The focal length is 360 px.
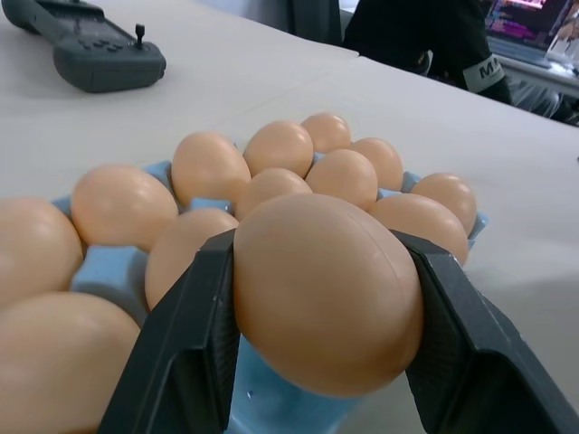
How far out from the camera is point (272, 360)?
0.075m

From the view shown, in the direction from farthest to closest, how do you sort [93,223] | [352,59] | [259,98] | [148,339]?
[352,59] → [259,98] → [93,223] → [148,339]

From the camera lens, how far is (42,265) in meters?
0.119

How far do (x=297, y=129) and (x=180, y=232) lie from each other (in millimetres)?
114

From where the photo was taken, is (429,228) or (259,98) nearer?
(429,228)

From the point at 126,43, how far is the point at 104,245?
0.281 meters

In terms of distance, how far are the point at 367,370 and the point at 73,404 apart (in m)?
0.076

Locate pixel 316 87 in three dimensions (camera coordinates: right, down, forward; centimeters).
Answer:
(3.6, -16.9, 45.9)

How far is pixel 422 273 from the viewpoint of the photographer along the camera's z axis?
7.6cm

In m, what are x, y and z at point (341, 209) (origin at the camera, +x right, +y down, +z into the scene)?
(0.012, -0.002, 0.083)

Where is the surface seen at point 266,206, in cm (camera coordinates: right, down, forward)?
(-0.5, -0.3, 8.8)

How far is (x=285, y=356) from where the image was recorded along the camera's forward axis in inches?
2.85

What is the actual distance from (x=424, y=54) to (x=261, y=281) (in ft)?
3.484

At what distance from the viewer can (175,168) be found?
0.592 feet

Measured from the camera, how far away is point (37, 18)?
0.341 metres

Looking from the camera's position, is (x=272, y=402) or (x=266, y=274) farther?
(x=272, y=402)

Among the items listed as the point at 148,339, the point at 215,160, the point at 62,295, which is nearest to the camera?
the point at 148,339

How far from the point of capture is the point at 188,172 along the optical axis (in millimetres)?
176

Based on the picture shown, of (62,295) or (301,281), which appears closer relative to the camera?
(301,281)

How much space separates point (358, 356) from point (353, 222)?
1.10 inches

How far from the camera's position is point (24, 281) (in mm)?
115

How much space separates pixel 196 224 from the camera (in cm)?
13.0

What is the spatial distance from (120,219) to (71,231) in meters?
0.017
